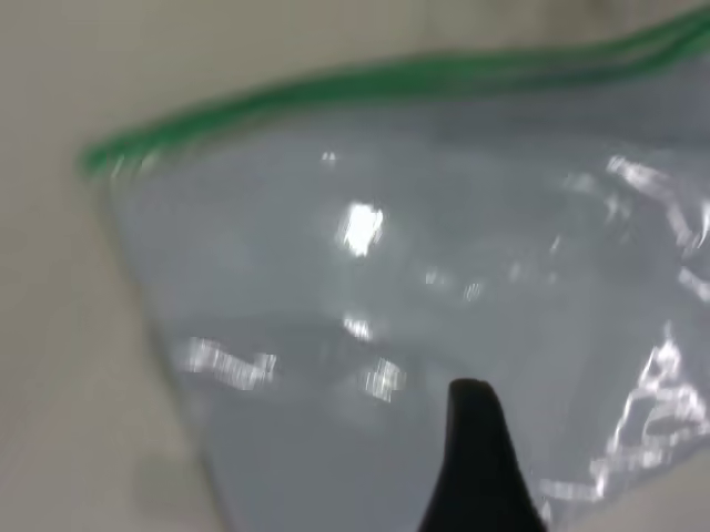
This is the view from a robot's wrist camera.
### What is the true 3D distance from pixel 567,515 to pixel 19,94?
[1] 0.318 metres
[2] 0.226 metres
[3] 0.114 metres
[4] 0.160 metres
1

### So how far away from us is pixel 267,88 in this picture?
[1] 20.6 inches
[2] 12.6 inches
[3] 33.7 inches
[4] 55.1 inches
2

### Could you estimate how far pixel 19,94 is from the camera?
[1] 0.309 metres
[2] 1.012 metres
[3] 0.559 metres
1

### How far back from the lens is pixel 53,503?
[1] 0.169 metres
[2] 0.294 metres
2

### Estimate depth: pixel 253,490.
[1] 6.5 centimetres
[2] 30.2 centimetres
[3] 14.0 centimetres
2

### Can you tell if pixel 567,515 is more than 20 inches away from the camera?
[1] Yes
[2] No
2

